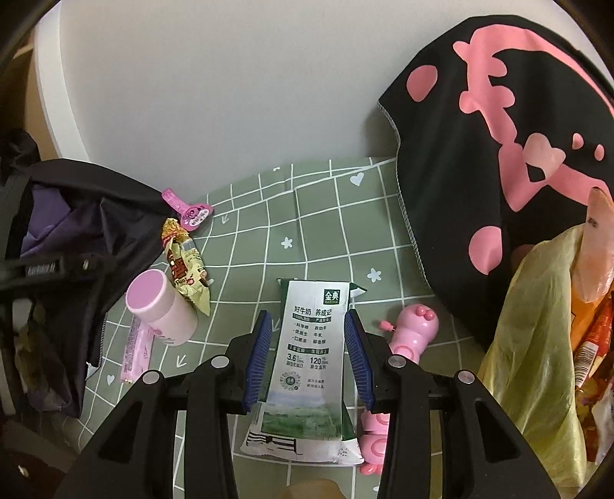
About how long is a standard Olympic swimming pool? 50 meters
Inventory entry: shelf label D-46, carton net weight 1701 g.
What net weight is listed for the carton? The listed net weight is 1701 g.
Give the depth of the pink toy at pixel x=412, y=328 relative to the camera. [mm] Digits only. 171
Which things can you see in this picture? There is a milk package, a pink and white container, a shiny wrapper, pink toy-like items, black fabric with pink shapes, a yellowish bag and a checked green cloth.
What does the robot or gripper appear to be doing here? It seems to be reaching down with open jaws to pick something up from the cloth-covered surface.
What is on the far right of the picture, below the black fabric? It is a translucent yellowish bag with colorful packages in it.
